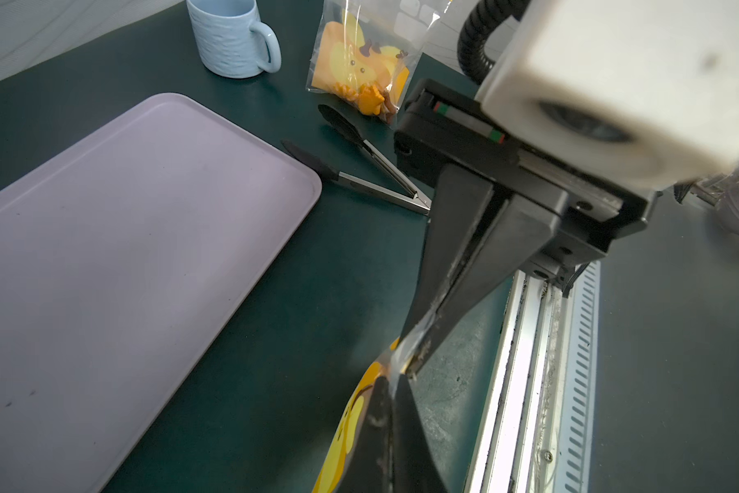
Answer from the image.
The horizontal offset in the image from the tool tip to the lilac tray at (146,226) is twenty-eight centimetres left.
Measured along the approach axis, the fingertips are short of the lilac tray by twenty-two centimetres.
